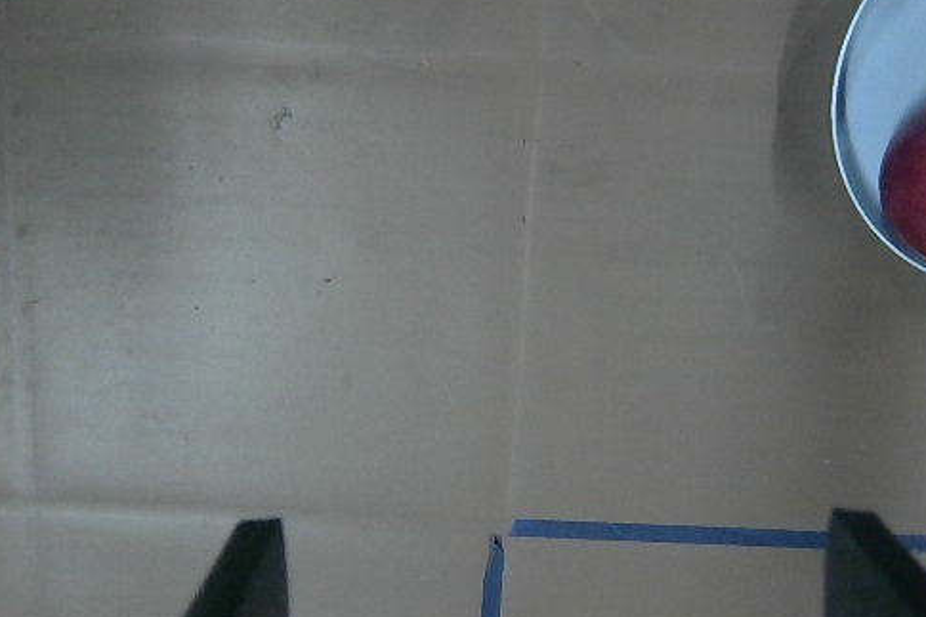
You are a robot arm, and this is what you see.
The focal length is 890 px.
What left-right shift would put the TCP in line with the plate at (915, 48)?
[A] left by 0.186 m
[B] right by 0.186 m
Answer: [B] right by 0.186 m
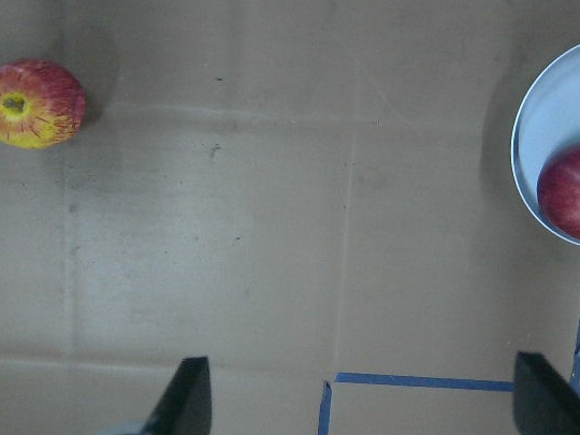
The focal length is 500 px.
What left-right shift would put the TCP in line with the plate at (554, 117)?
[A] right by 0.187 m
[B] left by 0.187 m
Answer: [A] right by 0.187 m
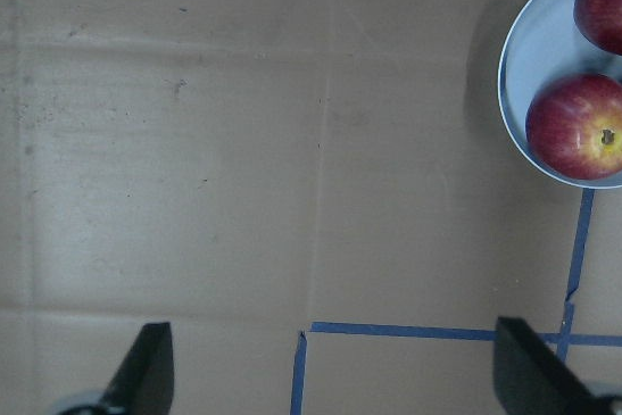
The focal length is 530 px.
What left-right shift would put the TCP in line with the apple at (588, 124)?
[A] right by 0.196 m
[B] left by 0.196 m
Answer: [A] right by 0.196 m
